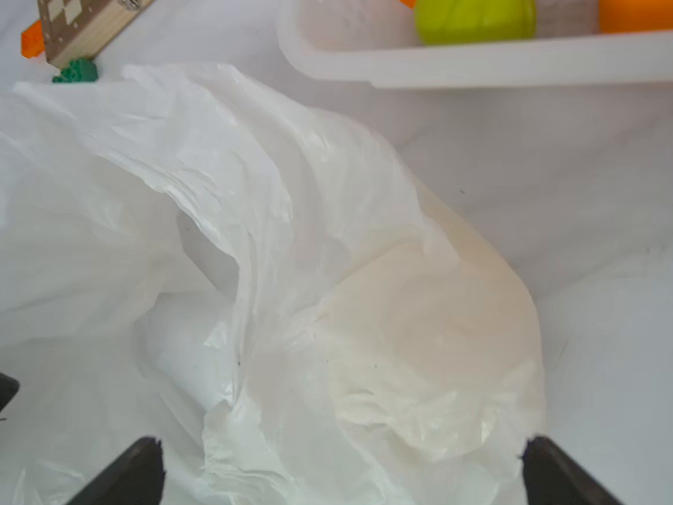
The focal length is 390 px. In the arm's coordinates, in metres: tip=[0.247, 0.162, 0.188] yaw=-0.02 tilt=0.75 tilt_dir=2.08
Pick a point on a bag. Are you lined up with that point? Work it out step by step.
Bag: at (327, 370)
Spot straight below the gripper: (412, 395)
Gap right in the image: about -0.043 m
Gap up in the image: about 0.006 m
Image right, in the arm's axes = (cos(yaw), sin(yaw)) = (cos(-0.02), sin(-0.02)) = (1.000, -0.020)
Image up, in the arm's axes = (-sin(yaw), cos(yaw)) = (0.020, 1.000)
Move = gap right * image right + gap up * image up = -0.043 * (1.000, -0.020) + 0.006 * (0.020, 1.000) = (-0.043, 0.007) m
Goal = tip + move = (0.247, 0.162) + (-0.043, 0.007) = (0.204, 0.169) m
Distance to move = sqrt((-0.043)^2 + 0.007^2) = 0.044 m
Lined up (within 0.02 m)? 0.044 >= 0.02, so no
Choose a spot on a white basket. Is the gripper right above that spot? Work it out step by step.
White basket: at (347, 27)
Spot straight below the gripper: (412, 395)
Gap right in the image: about -0.043 m
Gap up in the image: about 0.193 m
Image right, in the arm's axes = (cos(yaw), sin(yaw)) = (cos(-0.02), sin(-0.02)) = (1.000, -0.020)
Image up, in the arm's axes = (-sin(yaw), cos(yaw)) = (0.020, 1.000)
Move = gap right * image right + gap up * image up = -0.043 * (1.000, -0.020) + 0.193 * (0.020, 1.000) = (-0.039, 0.194) m
Goal = tip + move = (0.247, 0.162) + (-0.039, 0.194) = (0.208, 0.356) m
Distance to move = sqrt((-0.039)^2 + 0.194^2) = 0.198 m
Lined up (within 0.02 m)? 0.198 >= 0.02, so no
